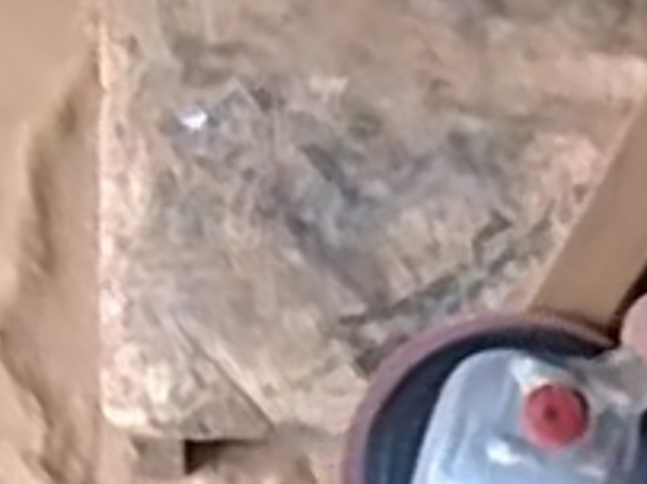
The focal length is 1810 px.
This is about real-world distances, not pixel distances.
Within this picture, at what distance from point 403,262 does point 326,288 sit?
0.026 metres

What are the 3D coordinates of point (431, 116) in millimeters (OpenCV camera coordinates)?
(34, -41, 594)

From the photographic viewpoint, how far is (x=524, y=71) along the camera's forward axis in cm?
60.0

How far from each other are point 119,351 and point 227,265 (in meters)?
0.044

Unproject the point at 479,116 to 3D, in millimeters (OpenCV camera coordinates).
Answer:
(49, -41, 596)

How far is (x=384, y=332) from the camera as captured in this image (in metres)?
0.575

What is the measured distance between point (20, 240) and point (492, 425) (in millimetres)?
324

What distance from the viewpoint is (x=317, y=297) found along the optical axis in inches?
22.59

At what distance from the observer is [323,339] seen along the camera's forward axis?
0.570 metres

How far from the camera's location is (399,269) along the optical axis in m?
0.580

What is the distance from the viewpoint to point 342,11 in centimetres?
59.8

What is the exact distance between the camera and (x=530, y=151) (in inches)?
23.39

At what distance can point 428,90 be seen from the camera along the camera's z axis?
0.596 m

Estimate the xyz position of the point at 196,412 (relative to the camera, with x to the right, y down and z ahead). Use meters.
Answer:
(-0.039, 0.053, 0.562)

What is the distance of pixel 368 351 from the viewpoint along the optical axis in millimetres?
572

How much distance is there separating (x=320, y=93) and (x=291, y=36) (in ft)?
0.071
